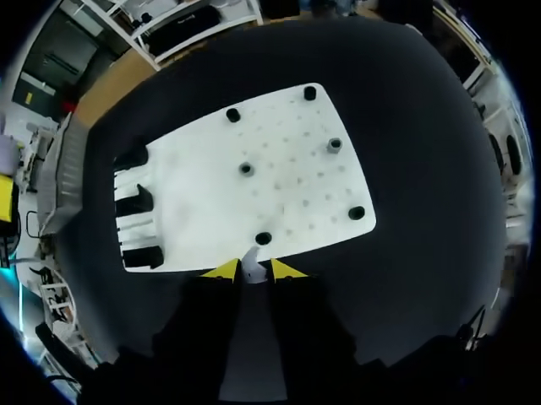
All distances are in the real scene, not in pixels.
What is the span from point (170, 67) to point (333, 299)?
0.403 metres

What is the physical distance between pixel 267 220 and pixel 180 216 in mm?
88

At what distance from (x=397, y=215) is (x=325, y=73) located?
17.6 centimetres

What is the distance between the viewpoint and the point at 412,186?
0.133m

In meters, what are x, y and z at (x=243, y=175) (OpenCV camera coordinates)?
(-0.014, -0.019, 0.157)

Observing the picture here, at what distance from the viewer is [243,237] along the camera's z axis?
0.155m

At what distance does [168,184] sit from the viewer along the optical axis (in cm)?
17.6

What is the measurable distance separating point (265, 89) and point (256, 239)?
161mm

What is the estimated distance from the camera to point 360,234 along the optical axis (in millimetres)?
136

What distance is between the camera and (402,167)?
0.138 m

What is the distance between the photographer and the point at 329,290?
0.140 meters

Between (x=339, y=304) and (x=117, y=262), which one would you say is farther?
(x=117, y=262)

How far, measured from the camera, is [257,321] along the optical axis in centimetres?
14.8

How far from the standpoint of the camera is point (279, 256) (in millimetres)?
148

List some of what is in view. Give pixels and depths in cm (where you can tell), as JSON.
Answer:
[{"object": "black peg", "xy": [264, 238], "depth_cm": 14.3}, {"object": "white board", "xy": [287, 182], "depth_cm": 15.3}, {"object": "small white earbud", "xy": [251, 258]}]

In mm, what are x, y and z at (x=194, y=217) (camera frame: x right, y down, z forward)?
(-63, 20, 165)

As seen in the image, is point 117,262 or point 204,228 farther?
point 117,262

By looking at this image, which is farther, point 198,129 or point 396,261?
point 198,129
